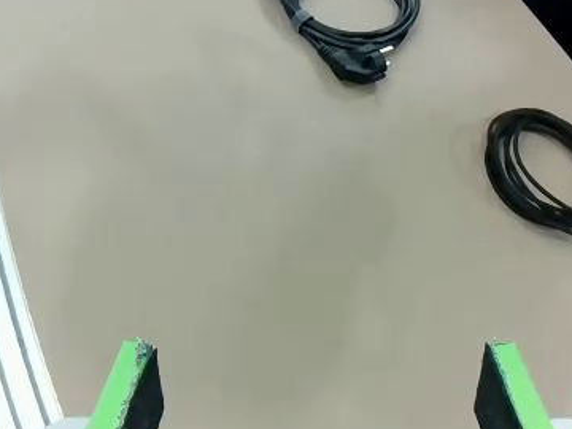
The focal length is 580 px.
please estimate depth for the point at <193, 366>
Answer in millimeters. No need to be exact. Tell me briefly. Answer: I'd say 392 millimetres.
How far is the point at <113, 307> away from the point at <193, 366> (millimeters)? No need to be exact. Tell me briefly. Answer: I get 73 millimetres.
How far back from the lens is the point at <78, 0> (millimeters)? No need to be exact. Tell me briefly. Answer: Maybe 536 millimetres.
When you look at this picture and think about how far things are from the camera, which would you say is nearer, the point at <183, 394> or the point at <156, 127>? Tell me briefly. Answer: That would be the point at <183, 394>.
